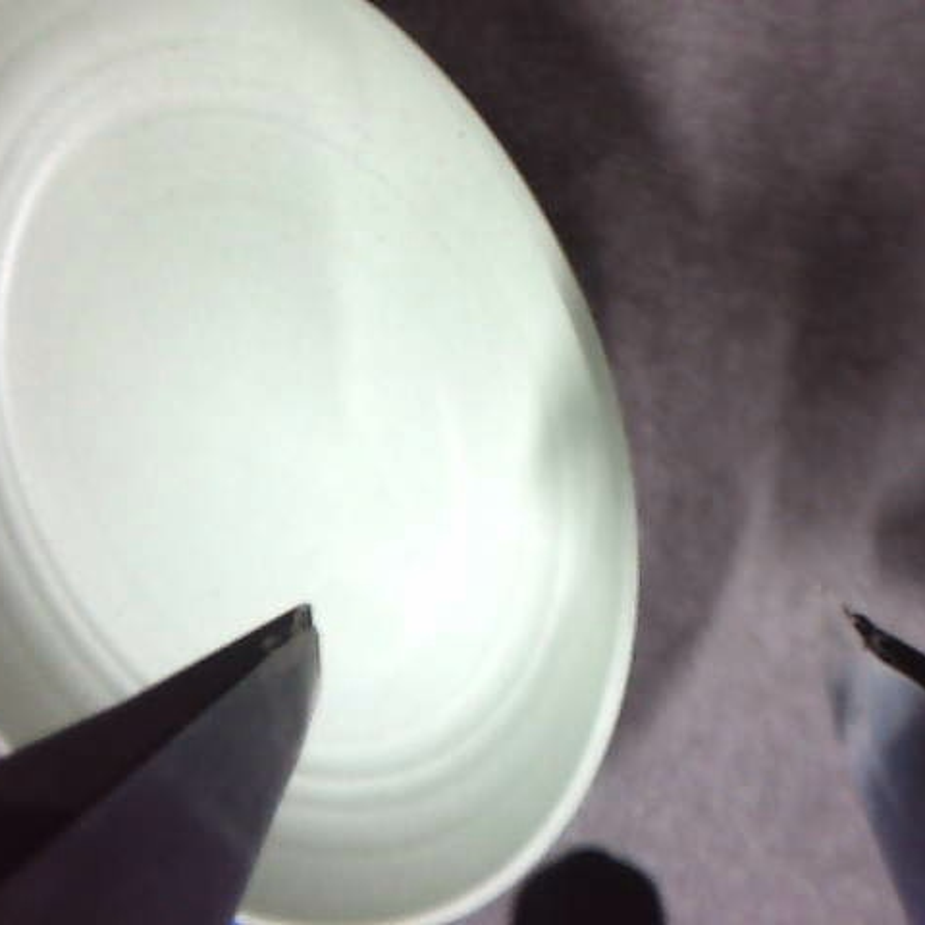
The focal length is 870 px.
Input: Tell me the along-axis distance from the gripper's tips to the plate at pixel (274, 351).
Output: 6.7cm
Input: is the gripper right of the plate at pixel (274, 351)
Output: yes
